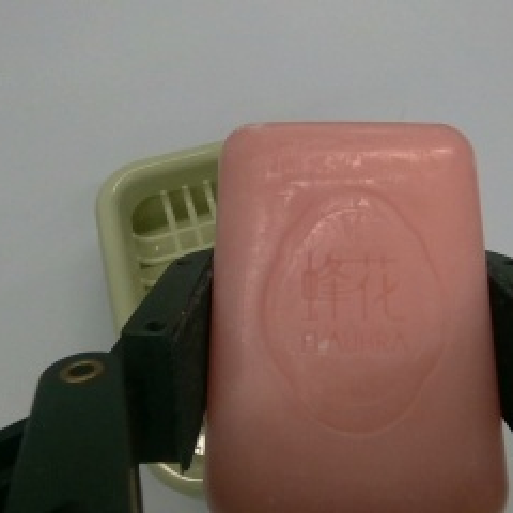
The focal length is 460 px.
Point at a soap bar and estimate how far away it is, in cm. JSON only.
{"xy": [353, 411], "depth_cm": 7.5}
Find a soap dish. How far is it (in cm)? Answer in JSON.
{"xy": [159, 193], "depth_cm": 18.4}
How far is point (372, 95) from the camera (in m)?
0.242
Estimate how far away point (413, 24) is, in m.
0.270
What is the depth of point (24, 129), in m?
0.221
